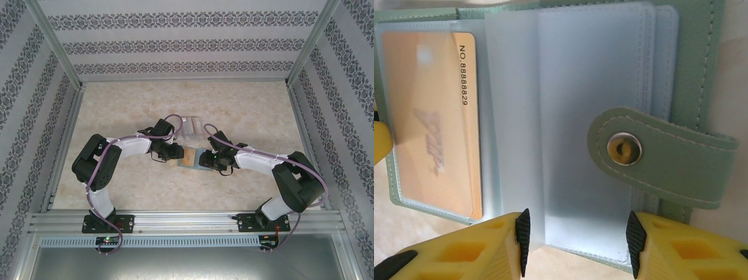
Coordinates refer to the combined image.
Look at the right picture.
Prompt: Side offset from my fingertips to the orange credit card at (432, 134)?
Response: left: 7.3 centimetres

Prompt: Would you say the snap strap at (659, 153) is less than 6 centimetres from the gripper's fingertips? Yes or no?
Response: yes

Prompt: How far should I advance the hand so its fingertips are level with the orange credit card at (432, 134)?
Response: approximately 4.2 centimetres

